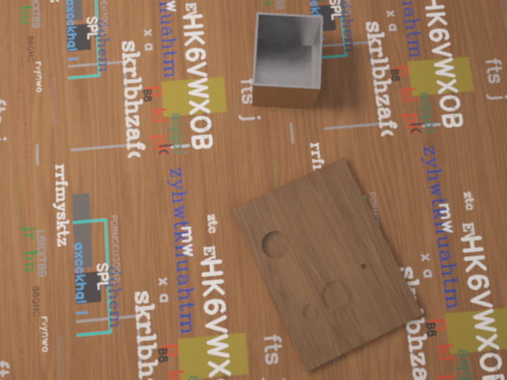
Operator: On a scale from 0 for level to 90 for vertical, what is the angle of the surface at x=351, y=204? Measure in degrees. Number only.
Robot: 0
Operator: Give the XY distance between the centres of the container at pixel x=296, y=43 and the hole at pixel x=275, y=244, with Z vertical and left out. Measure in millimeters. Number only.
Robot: 221
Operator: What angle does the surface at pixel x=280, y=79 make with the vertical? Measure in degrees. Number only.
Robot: 90
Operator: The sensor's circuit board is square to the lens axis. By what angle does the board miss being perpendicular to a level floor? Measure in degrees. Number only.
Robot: 82
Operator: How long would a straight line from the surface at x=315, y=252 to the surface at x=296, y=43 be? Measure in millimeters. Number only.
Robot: 272
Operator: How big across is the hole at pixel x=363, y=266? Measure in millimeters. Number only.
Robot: 6
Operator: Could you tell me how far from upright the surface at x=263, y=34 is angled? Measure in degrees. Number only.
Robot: 0
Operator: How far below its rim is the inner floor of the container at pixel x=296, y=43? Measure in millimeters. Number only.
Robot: 71
